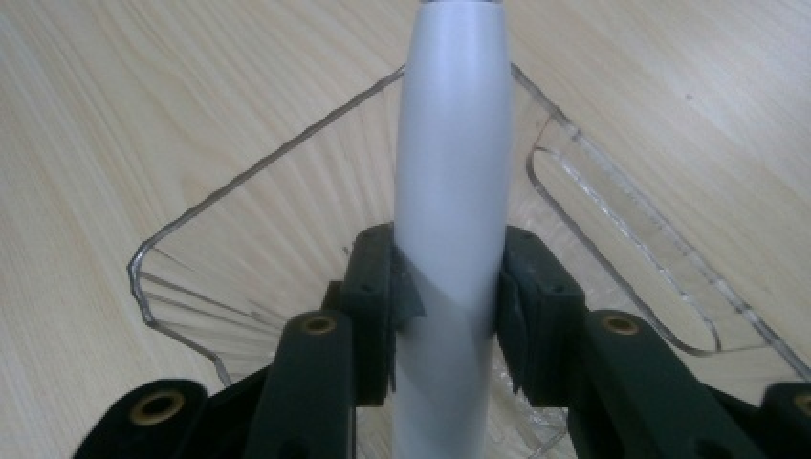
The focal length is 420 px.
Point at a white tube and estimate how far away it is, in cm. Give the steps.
Location: (454, 138)
Edges: (395, 227), (504, 233)
Span in the image = sqrt((504 - 395)**2 + (233 - 227)**2) = 109 px
Physical span ~ 2.3 cm
Depth = focal length * physical span / span in the image = 420 * 2.3 / 109 = 8.9 cm
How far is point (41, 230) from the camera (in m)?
0.20
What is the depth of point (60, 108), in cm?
22.6
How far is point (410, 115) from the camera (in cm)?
8.6
